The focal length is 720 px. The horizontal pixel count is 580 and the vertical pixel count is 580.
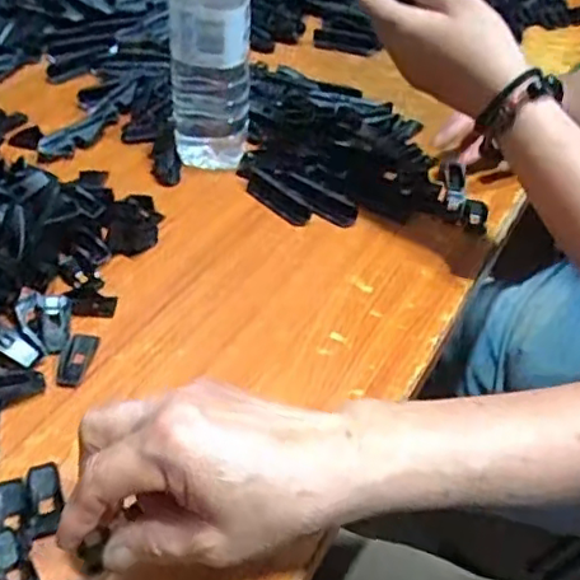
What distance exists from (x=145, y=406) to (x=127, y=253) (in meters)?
0.246

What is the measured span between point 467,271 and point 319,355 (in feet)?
0.499

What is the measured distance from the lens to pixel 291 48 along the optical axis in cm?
84.0

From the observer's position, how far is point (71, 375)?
1.535ft

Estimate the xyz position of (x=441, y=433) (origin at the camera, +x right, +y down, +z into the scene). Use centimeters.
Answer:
(6.9, 6.4, 32.8)

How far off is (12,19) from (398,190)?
47.4cm

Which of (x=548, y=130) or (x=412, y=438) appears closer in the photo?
(x=412, y=438)

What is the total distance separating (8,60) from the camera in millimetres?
741

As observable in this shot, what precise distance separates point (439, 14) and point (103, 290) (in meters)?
0.310

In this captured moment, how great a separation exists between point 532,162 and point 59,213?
0.343m

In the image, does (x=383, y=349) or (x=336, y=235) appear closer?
(x=383, y=349)

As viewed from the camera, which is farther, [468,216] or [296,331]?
[468,216]

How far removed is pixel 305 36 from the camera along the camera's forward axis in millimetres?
849

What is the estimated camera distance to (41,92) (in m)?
0.794

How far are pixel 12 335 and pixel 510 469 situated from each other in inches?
12.58

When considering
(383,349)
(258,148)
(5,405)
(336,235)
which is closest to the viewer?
(5,405)

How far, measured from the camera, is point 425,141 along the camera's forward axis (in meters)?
0.692

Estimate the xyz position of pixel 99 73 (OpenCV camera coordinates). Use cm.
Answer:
(-20.3, -23.2, 75.7)

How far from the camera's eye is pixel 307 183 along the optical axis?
1.991 feet

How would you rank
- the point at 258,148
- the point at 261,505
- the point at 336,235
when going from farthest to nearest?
1. the point at 258,148
2. the point at 336,235
3. the point at 261,505

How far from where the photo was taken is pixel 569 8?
98.1 centimetres

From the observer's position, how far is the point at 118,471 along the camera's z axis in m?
0.307

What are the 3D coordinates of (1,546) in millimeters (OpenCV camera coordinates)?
(-149, 133, 380)
